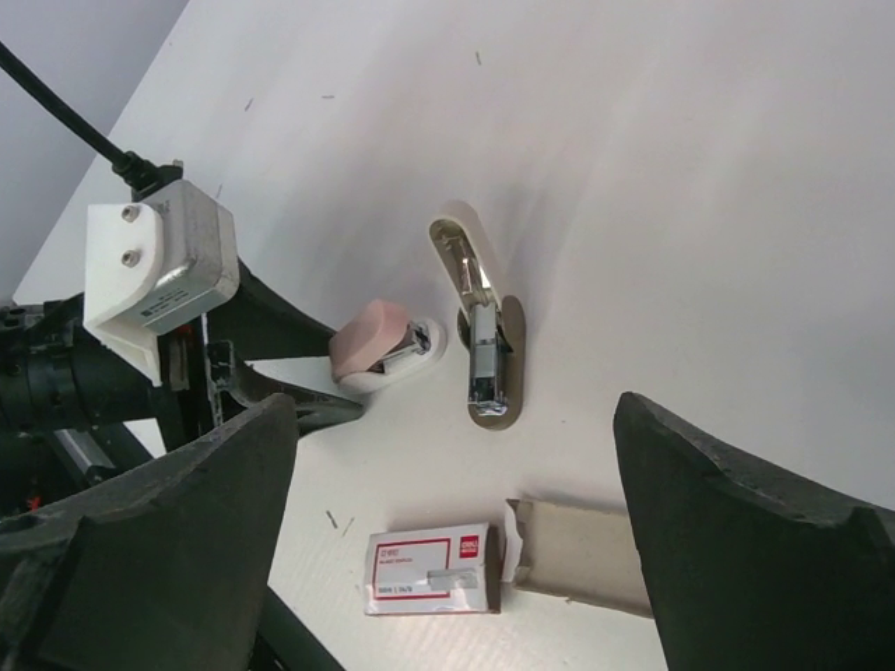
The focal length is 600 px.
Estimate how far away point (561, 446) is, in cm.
28.3
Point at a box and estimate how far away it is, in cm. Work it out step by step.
Pixel: (434, 566)
Endpoints: (431, 530), (434, 612)
Size in the image = sqrt((434 - 431)^2 + (612 - 530)^2) = 82 px
True size ≈ 3.6 cm
Depth = focal length * true size / size in the image = 600 * 3.6 / 82 = 26.3 cm
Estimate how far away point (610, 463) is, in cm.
26.8
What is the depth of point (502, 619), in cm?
27.0
